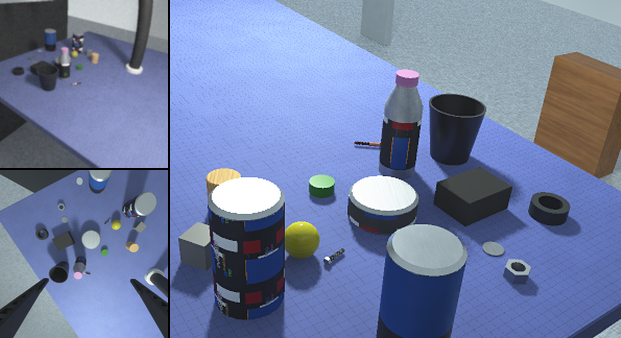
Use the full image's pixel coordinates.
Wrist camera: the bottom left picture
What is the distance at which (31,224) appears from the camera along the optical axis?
426 millimetres

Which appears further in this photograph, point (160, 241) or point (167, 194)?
point (160, 241)

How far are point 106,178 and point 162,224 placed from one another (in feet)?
1.079

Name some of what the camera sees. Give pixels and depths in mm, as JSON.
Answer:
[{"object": "can", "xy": [91, 239], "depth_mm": 395}, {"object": "bottle", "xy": [79, 267], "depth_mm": 350}, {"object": "cap", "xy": [104, 251], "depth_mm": 429}, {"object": "box", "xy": [63, 241], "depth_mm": 405}, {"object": "cup", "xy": [59, 272], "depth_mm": 470}, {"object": "ball", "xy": [116, 224], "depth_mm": 366}]

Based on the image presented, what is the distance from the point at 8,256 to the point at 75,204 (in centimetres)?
153.8

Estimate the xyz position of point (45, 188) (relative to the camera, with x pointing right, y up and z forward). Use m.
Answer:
(-0.152, 0.258, 0.378)

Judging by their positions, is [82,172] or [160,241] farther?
[160,241]

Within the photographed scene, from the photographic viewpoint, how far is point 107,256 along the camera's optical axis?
0.452 m

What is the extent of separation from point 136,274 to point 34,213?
567mm

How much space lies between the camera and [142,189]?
35.4 centimetres

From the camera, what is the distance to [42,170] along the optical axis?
662 millimetres

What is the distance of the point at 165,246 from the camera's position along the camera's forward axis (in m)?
0.417

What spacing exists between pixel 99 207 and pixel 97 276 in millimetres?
335

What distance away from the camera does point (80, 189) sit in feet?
1.215

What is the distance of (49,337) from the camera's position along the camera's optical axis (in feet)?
6.562

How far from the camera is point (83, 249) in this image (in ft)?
1.465

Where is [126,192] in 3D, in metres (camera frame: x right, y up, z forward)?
(0.171, 0.248, 0.361)
